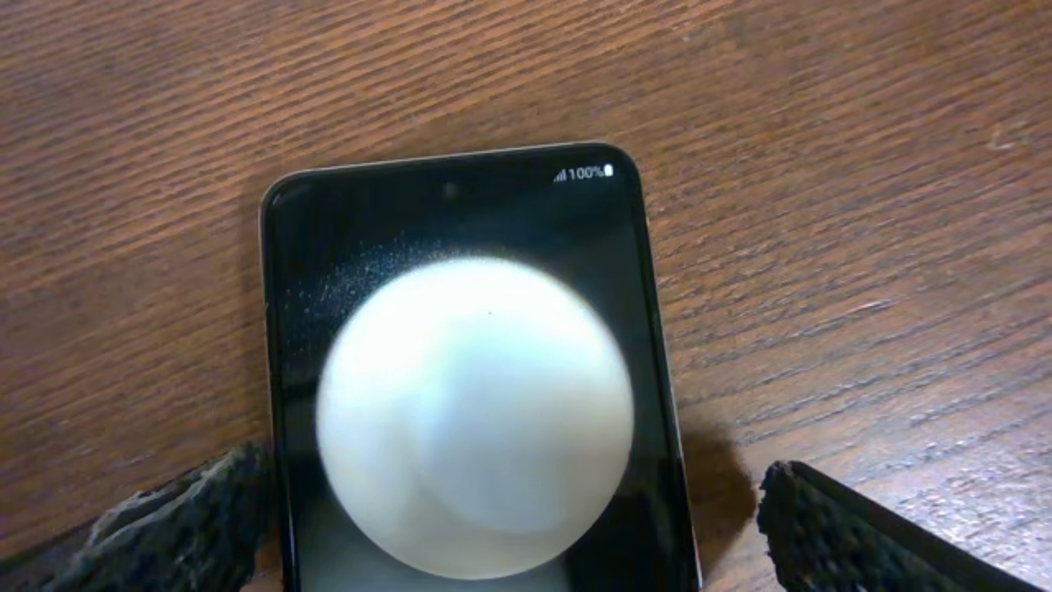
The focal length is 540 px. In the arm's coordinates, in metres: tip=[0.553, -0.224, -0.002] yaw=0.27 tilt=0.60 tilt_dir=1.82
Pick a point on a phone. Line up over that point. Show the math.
Phone: pixel (510, 227)
Spot straight below the gripper: (521, 484)
Error right in the picture ~ -0.002 m
Error up in the picture ~ 0.047 m
Picture right, in the arm's axes = (cos(yaw), sin(yaw)) = (cos(0.27), sin(0.27)) = (0.964, 0.267)
Picture up, in the arm's axes = (-sin(yaw), cos(yaw)) = (-0.267, 0.964)
Move = error right * picture right + error up * picture up = -0.002 * (0.964, 0.267) + 0.047 * (-0.267, 0.964) = (-0.014, 0.045) m
New position = tip + move = (0.553, -0.224) + (-0.014, 0.045) = (0.539, -0.179) m
Length of the move = sqrt((-0.014)**2 + 0.045**2) = 0.047 m
Lined up before the move (within 0.02 m)? 0.047 >= 0.02, so no
